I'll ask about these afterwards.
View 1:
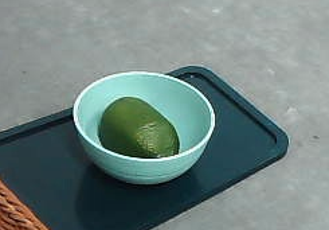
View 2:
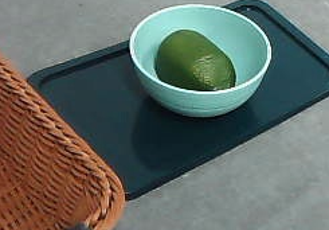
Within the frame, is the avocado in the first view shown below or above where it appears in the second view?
Below
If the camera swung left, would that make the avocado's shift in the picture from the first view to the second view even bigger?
Yes
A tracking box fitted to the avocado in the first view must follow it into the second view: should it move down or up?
Up
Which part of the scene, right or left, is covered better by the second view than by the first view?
Left
